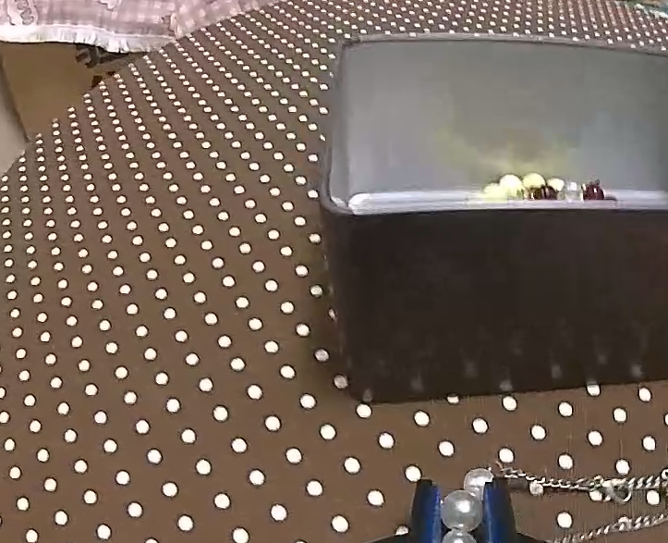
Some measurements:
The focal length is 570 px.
Is the spot at (8, 175) nearer to the camera than the spot at (244, 249), or the other way round? Tell me briefly. Going with the spot at (244, 249).
Out of the spot at (180, 154) and the spot at (552, 206), which is closer in? Tell me briefly. The nearer one is the spot at (552, 206).
Camera-to-spot at (242, 431) range? Report lengths in millimeters. Tell me briefly. The camera is 161 millimeters from the spot at (242, 431).
Estimate the distance from the camera to the spot at (425, 174). Report lengths in millimeters. Tell me briefly. 219 millimeters or so.
Give me the depth of the spot at (216, 153). Report lengths in millimeters. Tell me briefly. 271 millimeters from the camera.
dist the spot at (425, 174) to the spot at (244, 249)? Report lengths in millimeters. Tell me briefly. Straight line: 75 millimeters.
Next, the distance between the spot at (8, 175) and the spot at (180, 154). Report lengths in millimeters. Tell me briefly. I get 116 millimeters.
